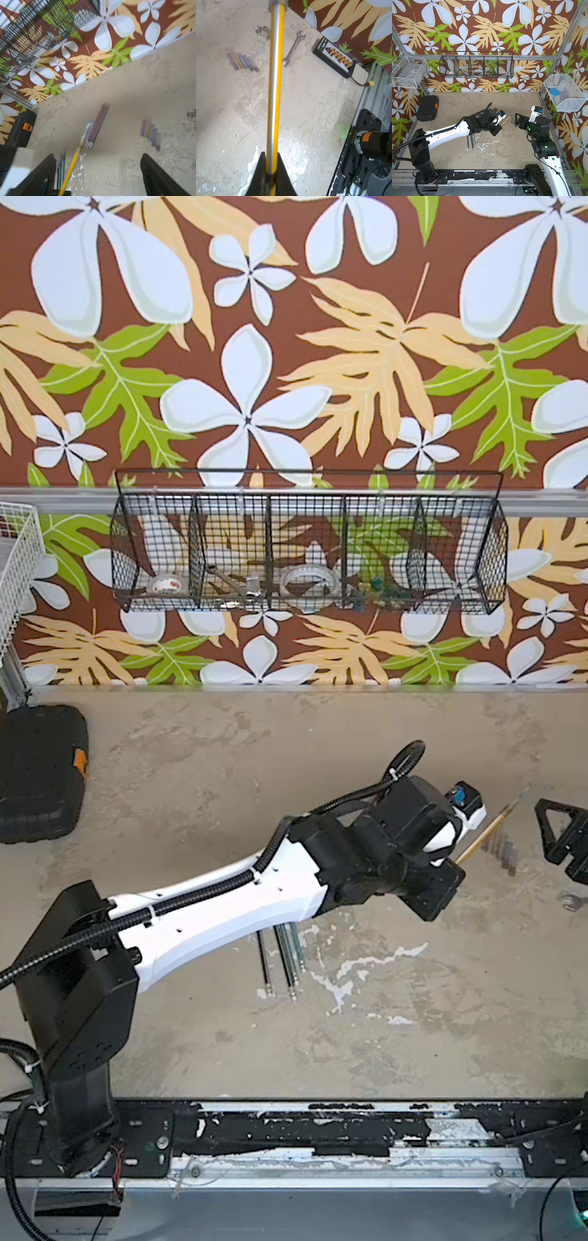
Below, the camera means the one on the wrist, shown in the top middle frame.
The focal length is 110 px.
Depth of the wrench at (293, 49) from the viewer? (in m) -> About 0.359 m.
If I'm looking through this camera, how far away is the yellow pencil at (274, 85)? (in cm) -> The camera is 6.0 cm from the yellow pencil at (274, 85).
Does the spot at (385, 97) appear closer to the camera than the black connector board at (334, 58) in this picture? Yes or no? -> no
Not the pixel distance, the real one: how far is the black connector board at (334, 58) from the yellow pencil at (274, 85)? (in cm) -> 38.3 cm or so.
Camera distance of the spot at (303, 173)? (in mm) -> About 275 mm from the camera.
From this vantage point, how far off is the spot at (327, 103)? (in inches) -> Somewhere near 14.2 in.
